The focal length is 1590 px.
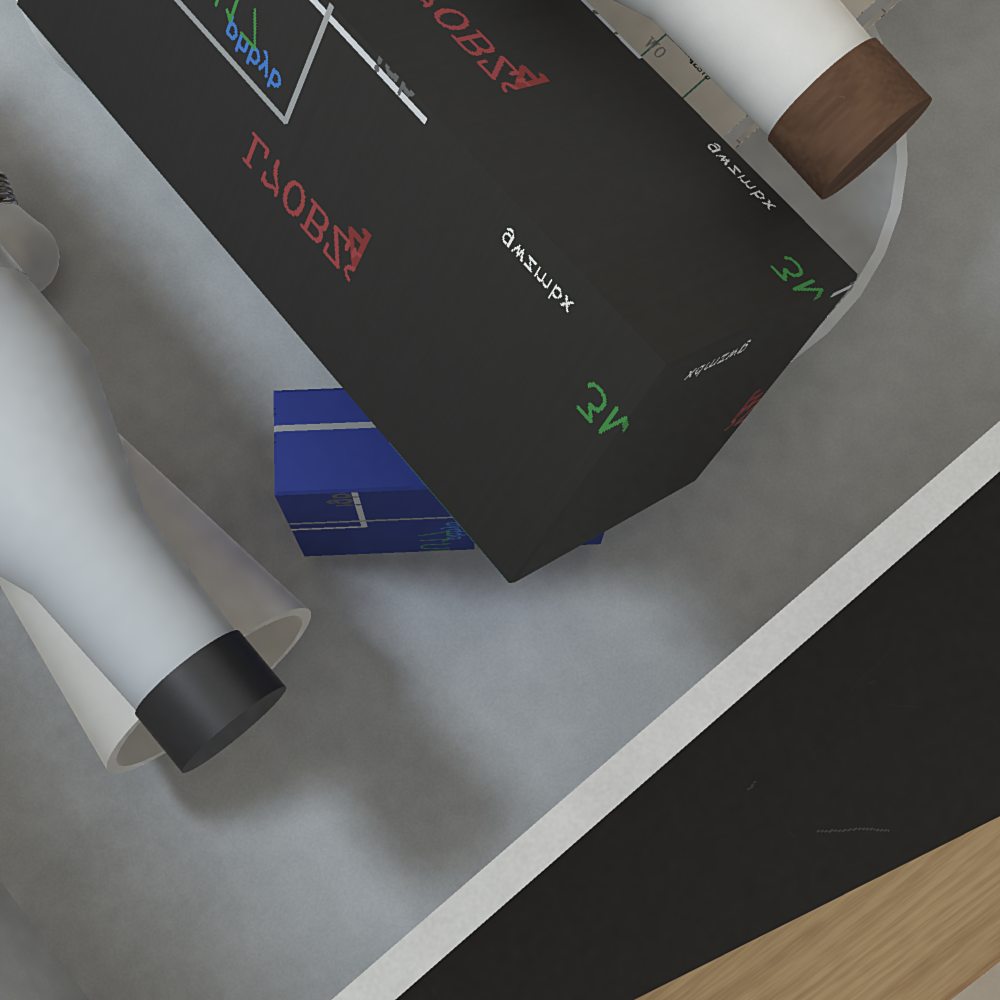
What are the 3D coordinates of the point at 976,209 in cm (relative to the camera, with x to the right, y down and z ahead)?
(14.5, -8.9, 48.5)

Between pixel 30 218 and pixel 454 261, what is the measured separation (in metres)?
0.193

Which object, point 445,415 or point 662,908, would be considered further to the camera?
point 662,908

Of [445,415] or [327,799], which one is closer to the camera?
[445,415]

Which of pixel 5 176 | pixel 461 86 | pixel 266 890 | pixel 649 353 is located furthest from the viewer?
pixel 5 176

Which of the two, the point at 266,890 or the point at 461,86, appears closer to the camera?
the point at 461,86

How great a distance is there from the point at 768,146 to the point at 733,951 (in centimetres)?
23.5

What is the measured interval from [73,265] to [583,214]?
0.723 feet

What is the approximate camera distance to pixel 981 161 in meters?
0.489

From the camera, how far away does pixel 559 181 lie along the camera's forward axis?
314 mm

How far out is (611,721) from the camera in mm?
445

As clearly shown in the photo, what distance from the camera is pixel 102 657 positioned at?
355 mm

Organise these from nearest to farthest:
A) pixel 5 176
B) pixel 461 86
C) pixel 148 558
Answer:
pixel 461 86 → pixel 148 558 → pixel 5 176

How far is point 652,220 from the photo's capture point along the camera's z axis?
31.9 cm

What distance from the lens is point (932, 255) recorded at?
18.94 inches

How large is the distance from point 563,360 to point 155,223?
0.702 ft

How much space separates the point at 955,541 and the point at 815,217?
103 mm

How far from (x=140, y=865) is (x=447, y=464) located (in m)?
0.165

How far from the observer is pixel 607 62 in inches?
13.73

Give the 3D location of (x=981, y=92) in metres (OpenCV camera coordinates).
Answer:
(0.150, -0.127, 0.495)

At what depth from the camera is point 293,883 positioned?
1.419ft

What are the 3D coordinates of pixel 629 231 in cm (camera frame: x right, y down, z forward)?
(2.6, -5.3, 31.3)

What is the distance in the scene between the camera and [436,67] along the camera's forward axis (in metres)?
0.321
